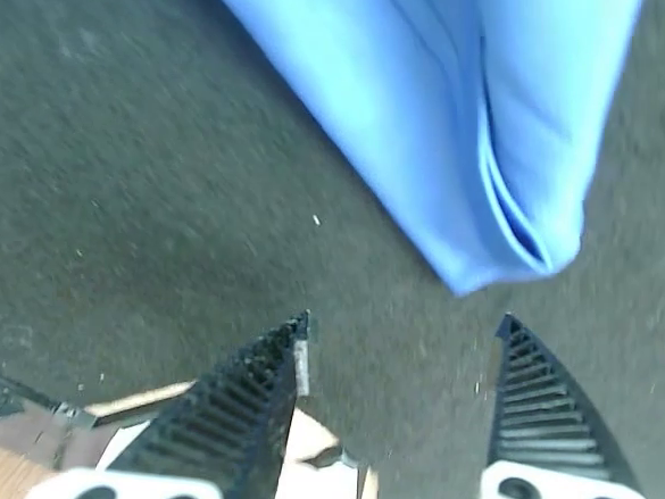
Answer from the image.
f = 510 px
### Quick one: depth of pixel [475, 64]?
~0.102 m

### Give an estimate of the distance between pixel [599, 460] and the bare black table at [114, 154].
~0.140 m

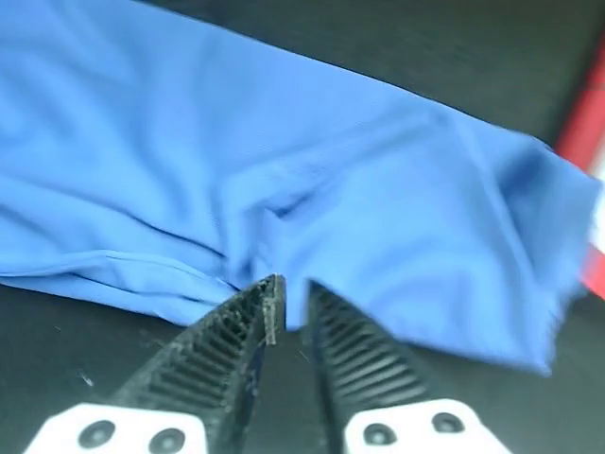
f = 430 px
### Quick one: depth of the blue shirt at [285, 161]?
~0.218 m

### Give an estimate of the distance between pixel [28, 344] and the blue shirt at [285, 161].
~0.168 m

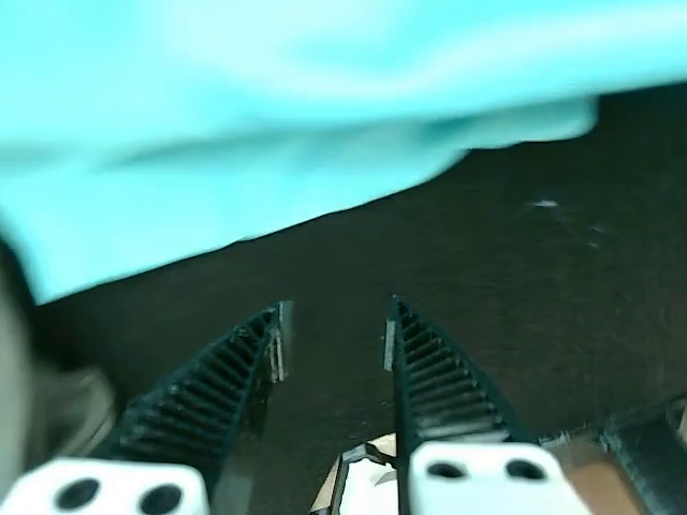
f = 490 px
### Quick one: depth of pixel [47, 446]?
~0.194 m

### Give an estimate of the distance between pixel [47, 446] and pixel [33, 226].
~0.088 m

